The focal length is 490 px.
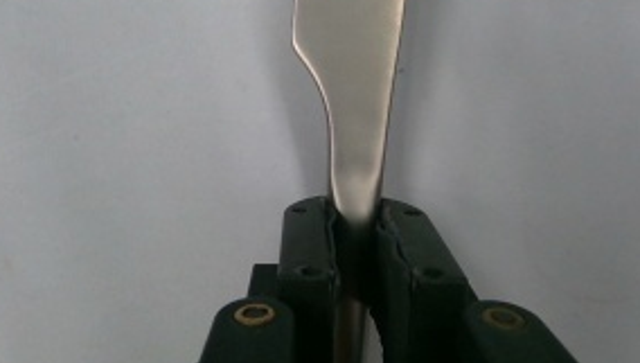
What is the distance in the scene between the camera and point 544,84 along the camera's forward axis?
11.6cm

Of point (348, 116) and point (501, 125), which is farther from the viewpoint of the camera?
point (501, 125)

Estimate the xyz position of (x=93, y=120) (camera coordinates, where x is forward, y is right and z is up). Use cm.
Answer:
(11.9, -5.6, 1.5)

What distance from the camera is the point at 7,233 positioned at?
120 millimetres

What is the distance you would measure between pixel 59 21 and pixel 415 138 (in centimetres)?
9.1

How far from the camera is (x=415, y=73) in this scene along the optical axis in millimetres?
117

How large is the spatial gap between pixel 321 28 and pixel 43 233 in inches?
3.41

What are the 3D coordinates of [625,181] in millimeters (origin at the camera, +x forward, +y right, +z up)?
(117, 72, 0)

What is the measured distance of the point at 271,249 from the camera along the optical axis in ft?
0.386

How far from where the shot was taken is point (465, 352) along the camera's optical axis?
6.7cm

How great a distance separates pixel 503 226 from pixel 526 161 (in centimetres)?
1.6

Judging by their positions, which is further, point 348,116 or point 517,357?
point 348,116

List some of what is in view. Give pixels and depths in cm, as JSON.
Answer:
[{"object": "blade", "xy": [352, 41], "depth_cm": 8.9}]

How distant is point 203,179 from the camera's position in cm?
11.9

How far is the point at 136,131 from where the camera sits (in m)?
0.119

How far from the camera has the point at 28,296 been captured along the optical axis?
4.76 inches
